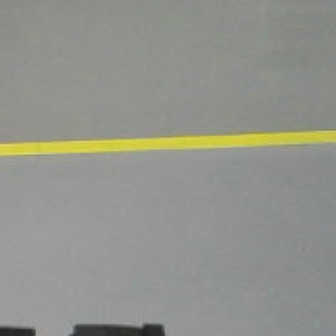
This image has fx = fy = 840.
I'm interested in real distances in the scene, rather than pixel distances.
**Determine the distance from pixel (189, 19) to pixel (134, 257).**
roughly 3.8 ft

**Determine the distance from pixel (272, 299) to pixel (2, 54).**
roughly 3.9 ft

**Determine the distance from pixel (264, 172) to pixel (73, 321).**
roughly 2.0 ft

